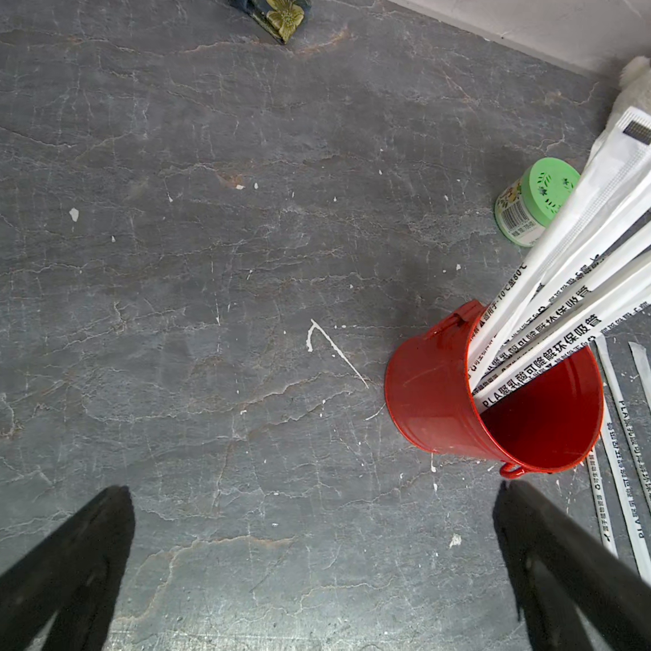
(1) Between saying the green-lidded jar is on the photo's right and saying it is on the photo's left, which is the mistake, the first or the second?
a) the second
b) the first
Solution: a
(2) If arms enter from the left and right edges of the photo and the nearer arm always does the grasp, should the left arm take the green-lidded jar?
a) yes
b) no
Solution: b
